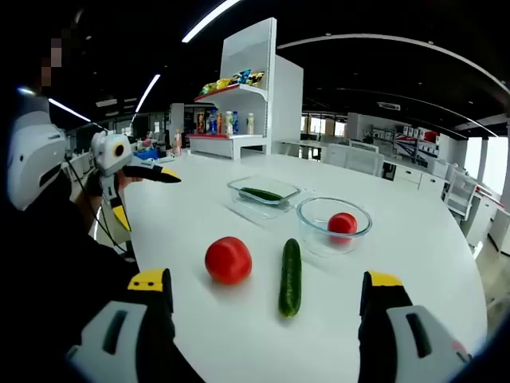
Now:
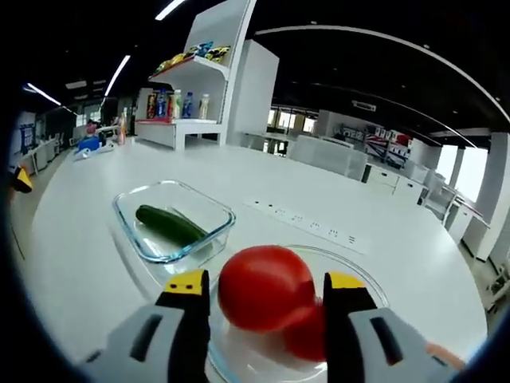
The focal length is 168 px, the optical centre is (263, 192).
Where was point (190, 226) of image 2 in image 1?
[274, 194]
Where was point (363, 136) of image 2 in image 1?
[393, 136]
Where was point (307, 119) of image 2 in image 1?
[337, 123]
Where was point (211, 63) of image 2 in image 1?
[252, 88]
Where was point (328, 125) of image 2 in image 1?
[358, 128]
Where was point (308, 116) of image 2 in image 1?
[338, 119]
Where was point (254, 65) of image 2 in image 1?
[281, 78]
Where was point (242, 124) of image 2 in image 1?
[278, 134]
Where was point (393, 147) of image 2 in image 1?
[422, 145]
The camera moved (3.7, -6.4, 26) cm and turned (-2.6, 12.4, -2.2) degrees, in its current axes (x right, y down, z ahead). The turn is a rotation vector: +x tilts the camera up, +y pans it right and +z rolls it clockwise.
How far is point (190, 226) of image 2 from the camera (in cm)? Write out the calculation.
Match in image 1: (274, 194)
Lens distortion: too large to triangulate
Depth ~ 22.7 cm
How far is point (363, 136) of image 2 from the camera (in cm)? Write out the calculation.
Match in image 1: (393, 136)
Lens distortion: too large to triangulate
Depth ~ 484.2 cm
